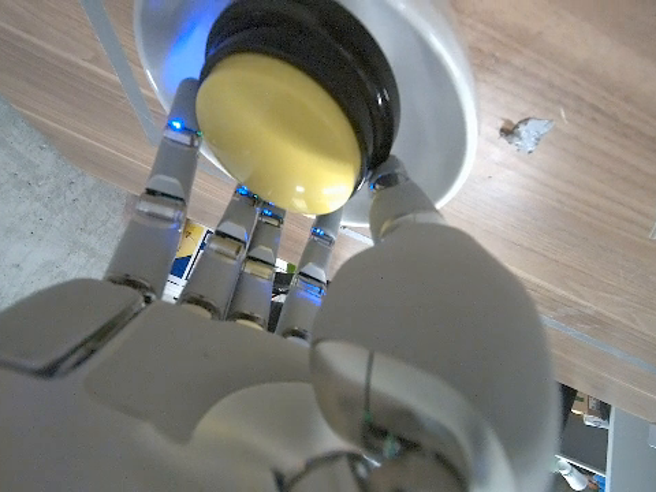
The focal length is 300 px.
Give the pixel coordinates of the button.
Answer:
(279, 123)

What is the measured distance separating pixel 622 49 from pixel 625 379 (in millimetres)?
582

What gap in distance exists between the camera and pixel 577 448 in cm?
186.5

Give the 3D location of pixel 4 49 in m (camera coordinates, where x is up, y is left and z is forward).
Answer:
(0.172, 0.307, 0.264)

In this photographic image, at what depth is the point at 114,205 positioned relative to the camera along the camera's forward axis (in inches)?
28.23

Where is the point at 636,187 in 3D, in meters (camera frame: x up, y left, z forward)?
(0.030, -0.170, 0.186)

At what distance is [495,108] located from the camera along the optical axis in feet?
0.551

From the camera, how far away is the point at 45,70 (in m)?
0.272

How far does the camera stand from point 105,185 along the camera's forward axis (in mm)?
660

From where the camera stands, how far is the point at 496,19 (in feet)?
0.434

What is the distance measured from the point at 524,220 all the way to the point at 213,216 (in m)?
0.435

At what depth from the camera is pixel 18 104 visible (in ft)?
1.196

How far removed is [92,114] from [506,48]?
1.286 ft

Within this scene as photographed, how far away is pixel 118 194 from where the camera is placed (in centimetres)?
71.7

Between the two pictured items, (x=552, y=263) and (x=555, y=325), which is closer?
(x=552, y=263)

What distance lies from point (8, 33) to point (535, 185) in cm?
43.0

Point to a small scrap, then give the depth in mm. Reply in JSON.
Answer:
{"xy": [528, 133], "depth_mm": 174}

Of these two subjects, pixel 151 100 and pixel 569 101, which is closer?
pixel 569 101
